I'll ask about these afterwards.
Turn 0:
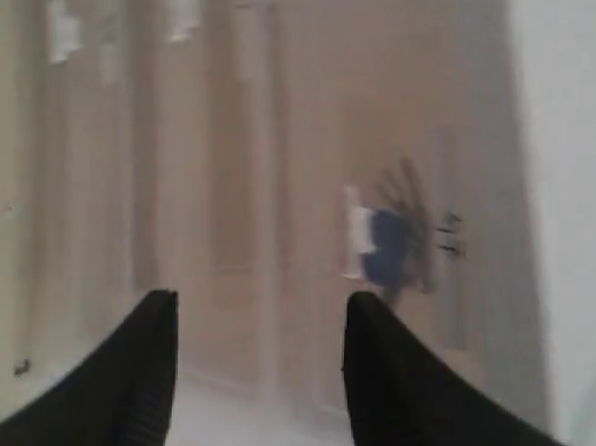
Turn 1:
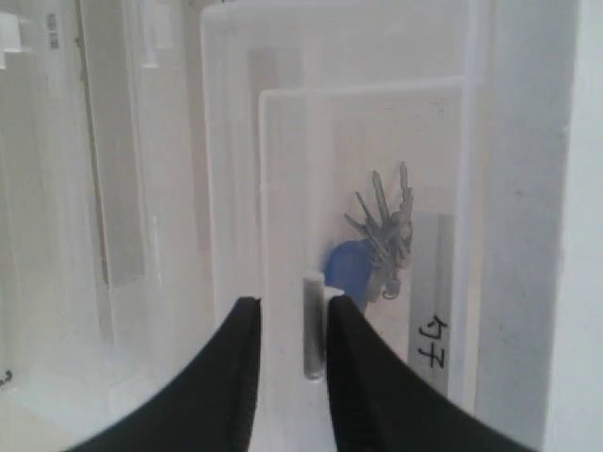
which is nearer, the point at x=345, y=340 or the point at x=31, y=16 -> The point at x=345, y=340.
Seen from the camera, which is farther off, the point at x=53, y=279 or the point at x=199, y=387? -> The point at x=53, y=279.
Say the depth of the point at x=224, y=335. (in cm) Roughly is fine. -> 9 cm.
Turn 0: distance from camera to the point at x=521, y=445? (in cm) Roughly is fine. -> 7 cm.
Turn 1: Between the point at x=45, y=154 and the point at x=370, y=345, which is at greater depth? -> The point at x=45, y=154.
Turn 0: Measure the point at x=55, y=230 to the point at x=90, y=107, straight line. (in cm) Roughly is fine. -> 7 cm.
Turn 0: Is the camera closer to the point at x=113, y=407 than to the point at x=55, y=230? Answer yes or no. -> Yes.
